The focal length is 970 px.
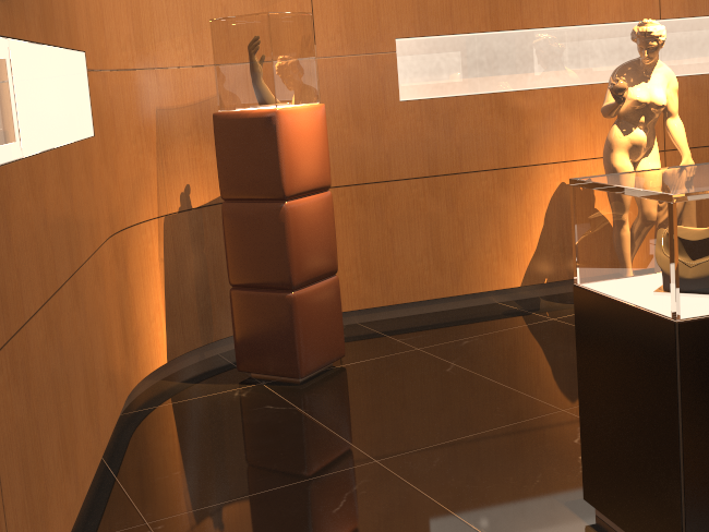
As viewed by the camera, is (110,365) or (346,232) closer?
(110,365)

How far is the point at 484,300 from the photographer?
265 inches

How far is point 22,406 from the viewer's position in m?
2.98

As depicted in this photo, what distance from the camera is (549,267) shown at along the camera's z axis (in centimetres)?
677

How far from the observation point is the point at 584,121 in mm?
6664

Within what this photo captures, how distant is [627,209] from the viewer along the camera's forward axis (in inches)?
119

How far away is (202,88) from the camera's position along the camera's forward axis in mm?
5687

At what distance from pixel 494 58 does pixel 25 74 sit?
3774mm

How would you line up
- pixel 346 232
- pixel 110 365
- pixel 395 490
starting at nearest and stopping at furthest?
pixel 395 490, pixel 110 365, pixel 346 232

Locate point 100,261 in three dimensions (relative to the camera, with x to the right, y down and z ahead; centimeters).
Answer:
(-119, -2, 452)

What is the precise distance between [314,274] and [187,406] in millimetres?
979

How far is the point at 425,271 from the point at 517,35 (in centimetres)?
170

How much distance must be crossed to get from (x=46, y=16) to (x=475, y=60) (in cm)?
334

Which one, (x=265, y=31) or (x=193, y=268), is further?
(x=193, y=268)

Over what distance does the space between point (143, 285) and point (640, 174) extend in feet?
9.65

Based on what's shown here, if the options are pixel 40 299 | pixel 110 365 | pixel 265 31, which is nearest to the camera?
pixel 40 299

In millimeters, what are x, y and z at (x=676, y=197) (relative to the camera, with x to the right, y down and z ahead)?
(924, -197, 2792)

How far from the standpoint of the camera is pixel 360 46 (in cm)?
614

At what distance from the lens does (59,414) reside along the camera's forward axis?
11.3ft

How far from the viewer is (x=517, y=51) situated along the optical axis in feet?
21.2

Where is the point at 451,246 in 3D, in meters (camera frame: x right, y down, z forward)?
(0.65, -0.13, 6.54)

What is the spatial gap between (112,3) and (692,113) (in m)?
4.14
